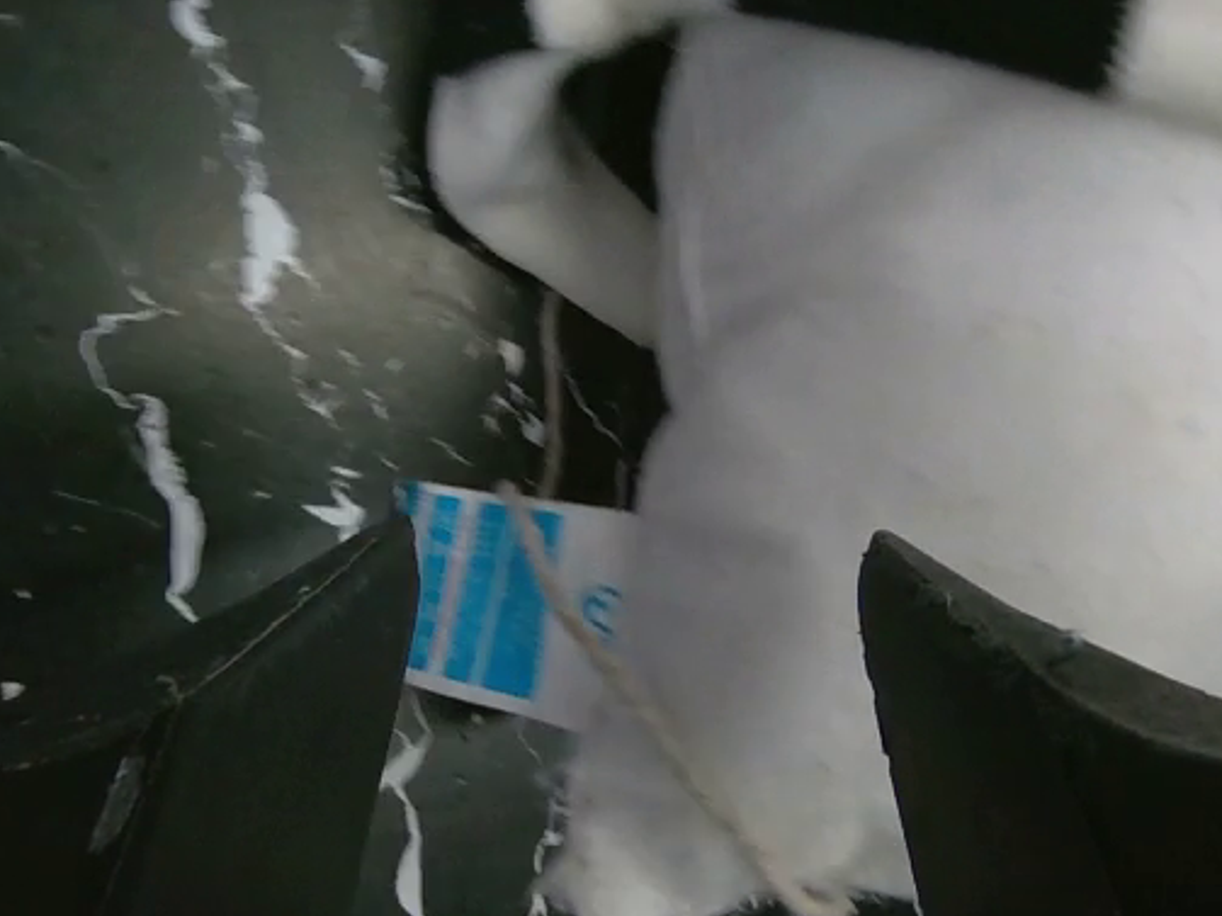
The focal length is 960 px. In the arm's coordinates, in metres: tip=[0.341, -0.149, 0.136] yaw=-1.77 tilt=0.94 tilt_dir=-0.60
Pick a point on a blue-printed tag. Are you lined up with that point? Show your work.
Blue-printed tag: at (491, 647)
Going straight down, the gripper lands at: (445, 485)
Gap right in the picture ~ 0.003 m
Gap up in the picture ~ -0.036 m
Picture right, in the arm's axes = (cos(yaw), sin(yaw)) = (cos(-1.77), sin(-1.77)) = (-0.198, -0.980)
Picture up, in the arm's axes = (-sin(yaw), cos(yaw)) = (0.980, -0.198)
Move = gap right * picture right + gap up * picture up = 0.003 * (-0.198, -0.980) + (-0.036) * (0.980, -0.198) = (-0.036, 0.004) m
Target = tip + move = (0.341, -0.149) + (-0.036, 0.004) = (0.305, -0.145) m
Distance to move = sqrt((-0.036)**2 + 0.004**2) = 0.036 m
Lined up (within 0.02 m)? 0.036 >= 0.02, so no
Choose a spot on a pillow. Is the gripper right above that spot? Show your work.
Pillow: at (1045, 334)
Going straight down, the gripper lands at: (445, 485)
Gap right in the picture ~ 0.059 m
Gap up in the picture ~ 0.033 m
Picture right, in the arm's axes = (cos(yaw), sin(yaw)) = (cos(-1.77), sin(-1.77)) = (-0.198, -0.980)
Picture up, in the arm's axes = (-sin(yaw), cos(yaw)) = (0.980, -0.198)
Move = gap right * picture right + gap up * picture up = 0.059 * (-0.198, -0.980) + 0.033 * (0.980, -0.198) = (0.021, -0.064) m
Target = tip + move = (0.341, -0.149) + (0.021, -0.064) = (0.362, -0.213) m
Distance to move = sqrt(0.021**2 + (-0.064)**2) = 0.067 m
Lined up (within 0.02 m)? 0.067 >= 0.02, so no
